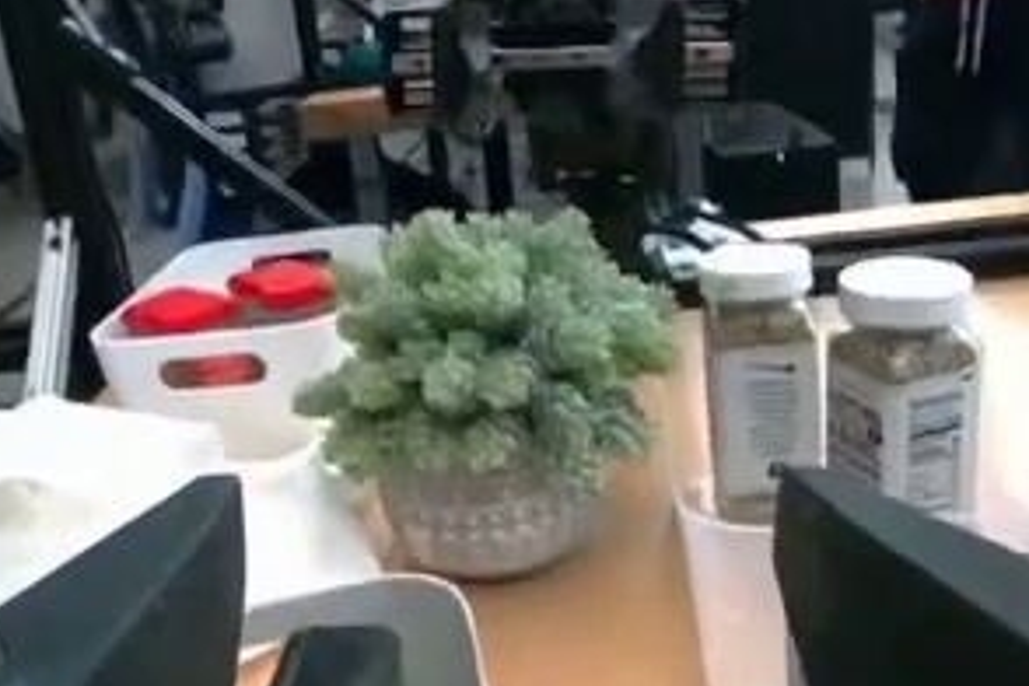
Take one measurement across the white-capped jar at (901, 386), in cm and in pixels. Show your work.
True span ~ 5.4 cm
Opposite edges: (826, 382), (976, 390)
Span in pixels = sqrt((976 - 826)**2 + (390 - 382)**2) = 150 px
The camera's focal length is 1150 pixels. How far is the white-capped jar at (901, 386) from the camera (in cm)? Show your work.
Distance from the camera = focal length * true span / span in pixels = 1150 * 5.4 / 150 = 41.4 cm
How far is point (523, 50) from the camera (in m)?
0.581
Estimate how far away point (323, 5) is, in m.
3.284
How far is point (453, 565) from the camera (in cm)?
47.7
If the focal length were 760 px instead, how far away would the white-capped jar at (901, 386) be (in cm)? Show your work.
Distance from the camera = focal length * true span / span in pixels = 760 * 5.4 / 150 = 27.4 cm
